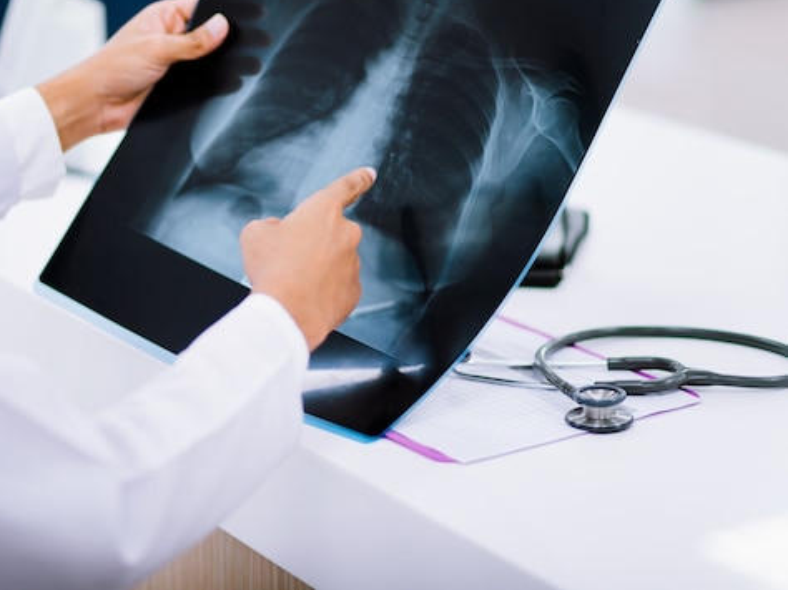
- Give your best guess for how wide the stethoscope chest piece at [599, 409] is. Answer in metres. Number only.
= 0.05
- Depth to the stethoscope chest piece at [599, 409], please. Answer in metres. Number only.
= 1.68
